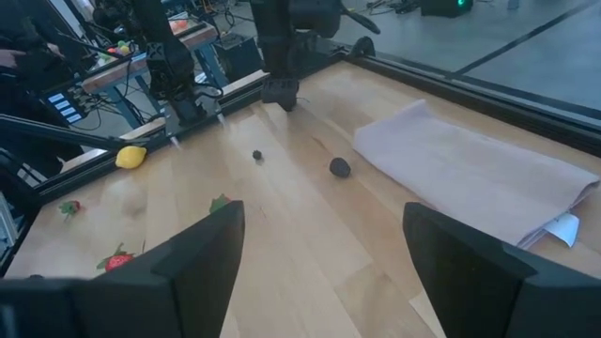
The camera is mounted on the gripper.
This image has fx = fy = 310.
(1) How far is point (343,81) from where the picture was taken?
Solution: 63.9 centimeters
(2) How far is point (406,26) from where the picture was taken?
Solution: 334.0 centimeters
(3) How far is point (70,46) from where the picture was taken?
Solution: 191.0 centimeters
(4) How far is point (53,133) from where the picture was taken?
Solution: 57.2 centimeters
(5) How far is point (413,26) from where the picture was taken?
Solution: 326.3 centimeters
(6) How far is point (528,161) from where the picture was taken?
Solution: 29.8 centimeters
